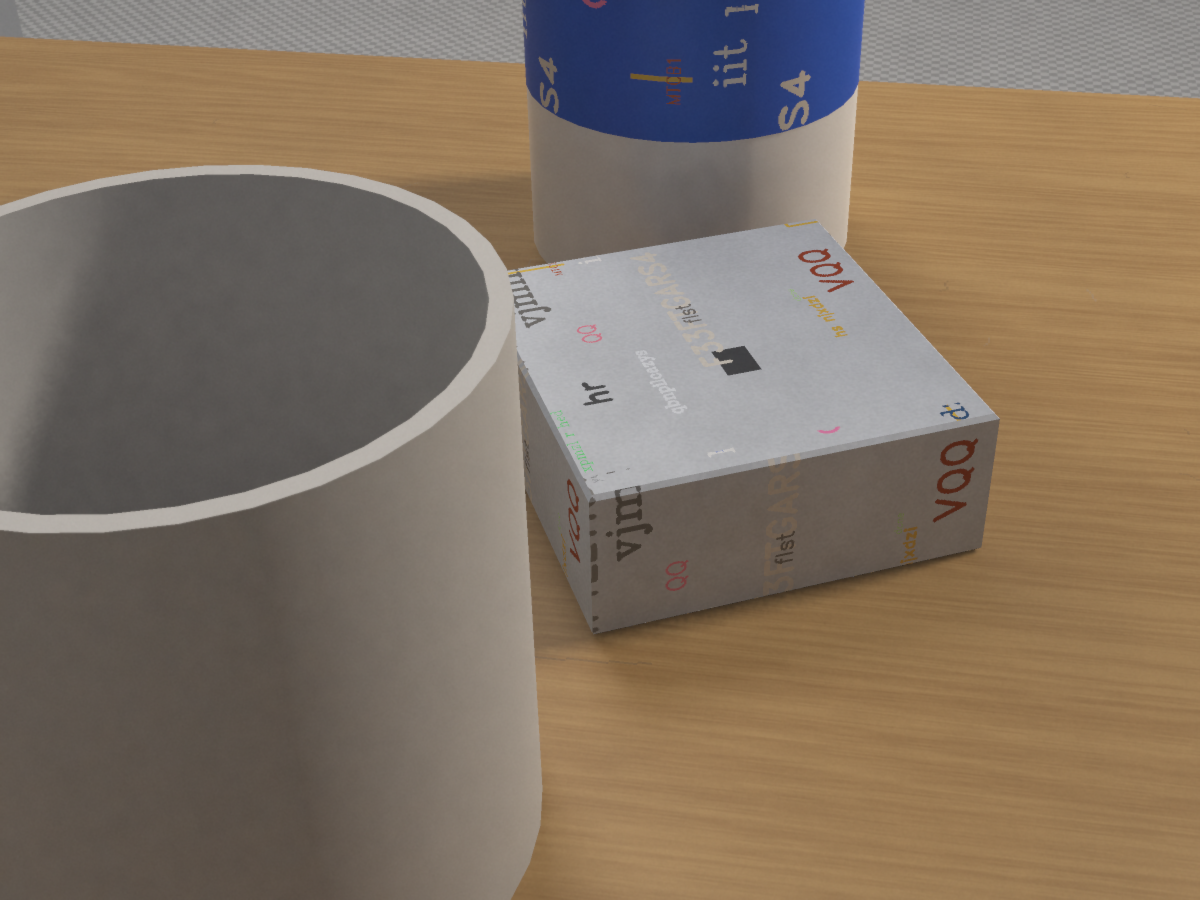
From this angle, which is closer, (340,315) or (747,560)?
(340,315)

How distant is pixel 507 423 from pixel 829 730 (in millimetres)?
91

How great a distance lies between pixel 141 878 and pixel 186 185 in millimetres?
96

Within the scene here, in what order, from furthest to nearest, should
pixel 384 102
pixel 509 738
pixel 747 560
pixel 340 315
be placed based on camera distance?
pixel 384 102, pixel 747 560, pixel 340 315, pixel 509 738

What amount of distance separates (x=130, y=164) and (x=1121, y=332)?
10.07 inches

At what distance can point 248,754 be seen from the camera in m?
0.186

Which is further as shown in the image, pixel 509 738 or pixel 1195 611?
pixel 1195 611

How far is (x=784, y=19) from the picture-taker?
0.335 metres

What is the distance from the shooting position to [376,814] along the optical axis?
20.0 centimetres

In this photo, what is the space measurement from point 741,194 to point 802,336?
0.063m

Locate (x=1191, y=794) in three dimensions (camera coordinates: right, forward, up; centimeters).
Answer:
(8.9, 24.8, -5.2)

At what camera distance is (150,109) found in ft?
1.528

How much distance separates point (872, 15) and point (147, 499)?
2276 millimetres

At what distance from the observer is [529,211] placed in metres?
0.409

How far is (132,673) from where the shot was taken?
6.93 inches

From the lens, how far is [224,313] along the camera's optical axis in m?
0.245

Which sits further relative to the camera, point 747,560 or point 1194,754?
point 747,560

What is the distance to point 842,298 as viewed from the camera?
0.312m

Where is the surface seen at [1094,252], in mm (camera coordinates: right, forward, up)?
(116, 386, 46)

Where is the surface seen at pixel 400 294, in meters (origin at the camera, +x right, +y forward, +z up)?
(-0.028, 0.233, 0.022)

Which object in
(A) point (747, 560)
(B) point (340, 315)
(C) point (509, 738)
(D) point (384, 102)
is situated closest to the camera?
(C) point (509, 738)

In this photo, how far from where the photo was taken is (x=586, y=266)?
32.5cm

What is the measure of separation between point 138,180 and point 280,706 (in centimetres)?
8.7
